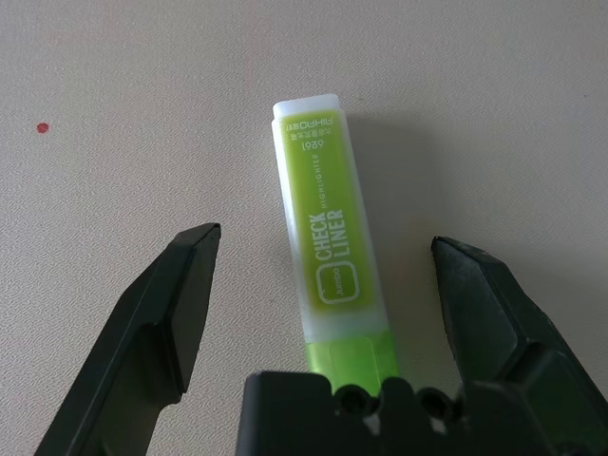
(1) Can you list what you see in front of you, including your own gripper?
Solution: A lime-green highlighter, a small red dot, a pale surface and black gripper fingers
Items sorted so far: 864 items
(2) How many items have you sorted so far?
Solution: I have sorted 864 items so far.
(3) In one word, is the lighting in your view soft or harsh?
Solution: Soft
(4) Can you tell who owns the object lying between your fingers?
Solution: No, the photo can't show its owner.
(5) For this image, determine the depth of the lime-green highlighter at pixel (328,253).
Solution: ~4.3 inches
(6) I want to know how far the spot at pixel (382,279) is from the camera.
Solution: ~4.8 inches
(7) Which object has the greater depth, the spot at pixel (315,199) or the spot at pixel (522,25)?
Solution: the spot at pixel (522,25)
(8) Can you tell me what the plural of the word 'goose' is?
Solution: The plural of 'goose' is 'geese'.
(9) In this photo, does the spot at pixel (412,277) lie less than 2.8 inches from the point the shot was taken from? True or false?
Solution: false
